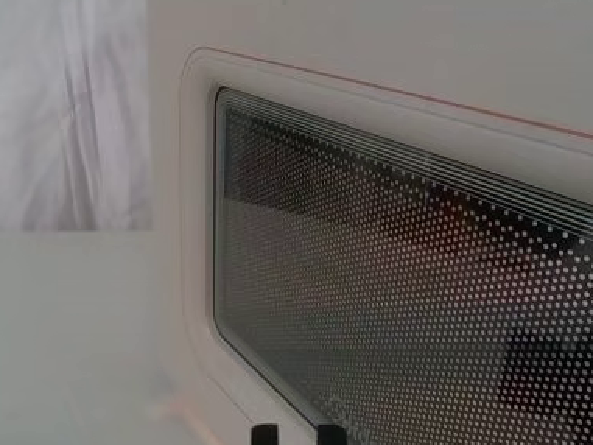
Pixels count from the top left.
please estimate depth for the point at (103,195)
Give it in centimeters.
67.3 cm.
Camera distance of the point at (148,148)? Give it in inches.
Looks like 26.0 in.
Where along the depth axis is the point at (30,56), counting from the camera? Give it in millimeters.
The depth is 612 mm.
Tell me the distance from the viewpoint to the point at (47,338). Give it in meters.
I'd estimate 0.440 m.
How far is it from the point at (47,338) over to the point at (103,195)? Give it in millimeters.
Close to 262 mm.
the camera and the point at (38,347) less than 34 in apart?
yes
